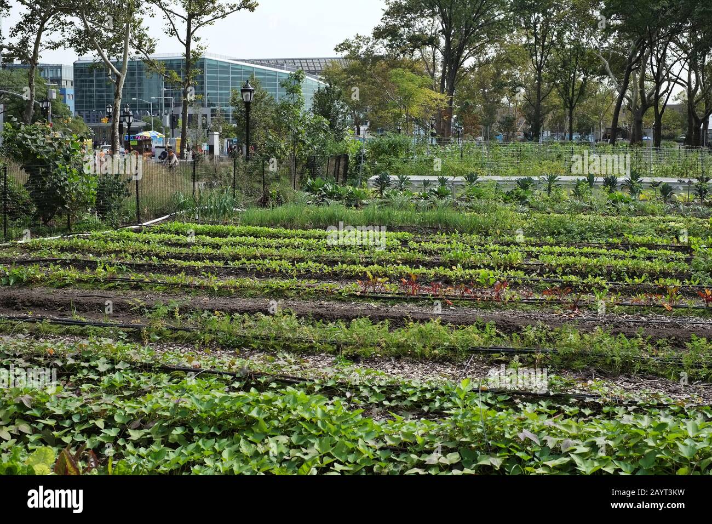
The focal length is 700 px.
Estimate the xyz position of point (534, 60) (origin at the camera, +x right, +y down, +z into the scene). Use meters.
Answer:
(12.49, -14.14, 48.81)

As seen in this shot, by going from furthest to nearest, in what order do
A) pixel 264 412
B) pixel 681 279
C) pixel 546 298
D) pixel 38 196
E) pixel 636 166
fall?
pixel 636 166
pixel 38 196
pixel 681 279
pixel 546 298
pixel 264 412

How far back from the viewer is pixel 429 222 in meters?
14.5

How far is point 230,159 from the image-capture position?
2550 cm

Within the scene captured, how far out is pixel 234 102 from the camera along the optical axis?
3481 cm

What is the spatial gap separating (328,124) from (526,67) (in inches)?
1192

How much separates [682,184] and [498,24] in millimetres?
22076

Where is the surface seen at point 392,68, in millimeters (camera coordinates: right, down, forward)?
(2507, -13131, 47250)

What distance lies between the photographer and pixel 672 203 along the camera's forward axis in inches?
717

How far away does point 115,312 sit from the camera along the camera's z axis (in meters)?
7.74

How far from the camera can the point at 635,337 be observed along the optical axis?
6727 millimetres

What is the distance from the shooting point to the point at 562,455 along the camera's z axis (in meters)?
3.75

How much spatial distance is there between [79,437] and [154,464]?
770 millimetres

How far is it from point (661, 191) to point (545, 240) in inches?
304

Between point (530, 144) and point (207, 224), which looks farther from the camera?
point (530, 144)

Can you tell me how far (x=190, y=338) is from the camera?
6750 mm

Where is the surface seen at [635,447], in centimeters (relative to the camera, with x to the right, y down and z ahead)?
(147, 97, 366)

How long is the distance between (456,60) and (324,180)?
23553mm

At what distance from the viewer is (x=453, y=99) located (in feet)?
158

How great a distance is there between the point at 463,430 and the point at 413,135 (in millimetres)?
28373
